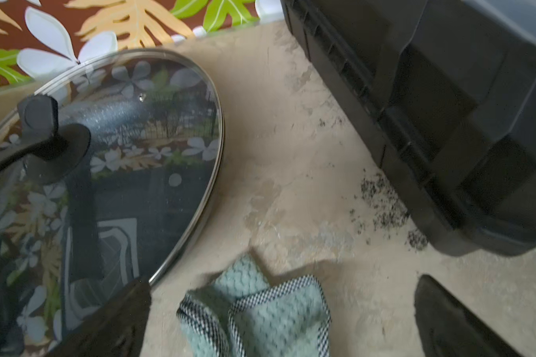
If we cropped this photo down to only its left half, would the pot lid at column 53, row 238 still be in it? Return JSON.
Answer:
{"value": "yes"}
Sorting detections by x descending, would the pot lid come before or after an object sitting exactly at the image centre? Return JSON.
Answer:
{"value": "after"}
